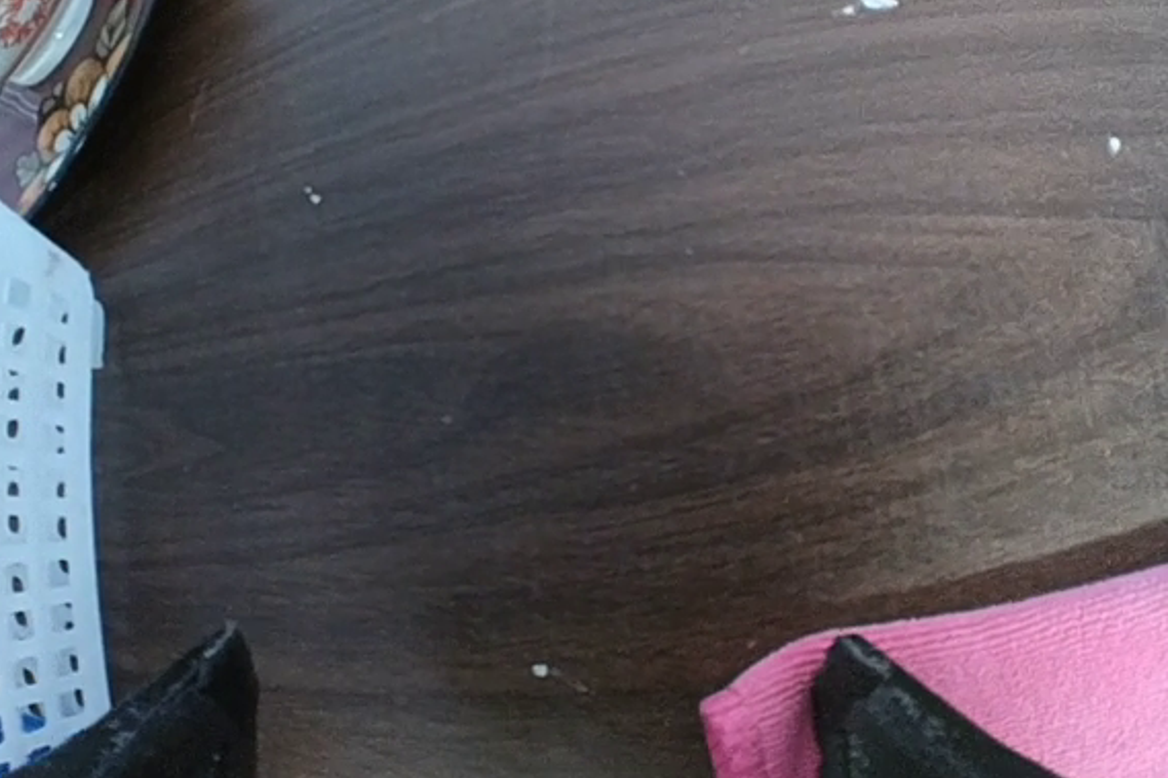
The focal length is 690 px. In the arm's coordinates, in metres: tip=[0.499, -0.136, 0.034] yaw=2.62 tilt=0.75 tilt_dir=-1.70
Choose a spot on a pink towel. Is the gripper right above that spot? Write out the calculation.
Pink towel: pixel (1060, 674)
Going straight down, the gripper lands at: (574, 657)
Offset right in the image ~ 0.084 m
Offset up in the image ~ -0.006 m
Image right, in the arm's axes = (cos(yaw), sin(yaw)) = (cos(2.62), sin(2.62)) = (-0.867, 0.498)
Image up, in the arm's axes = (-sin(yaw), cos(yaw)) = (-0.498, -0.867)
Move = offset right * image right + offset up * image up = 0.084 * (-0.867, 0.498) + (-0.006) * (-0.498, -0.867) = (-0.070, 0.047) m
Goal = tip + move = (0.499, -0.136) + (-0.070, 0.047) = (0.429, -0.089) m
Length of the move = sqrt((-0.070)**2 + 0.047**2) = 0.084 m
Lined up (within 0.02 m)? 0.084 >= 0.02, so no
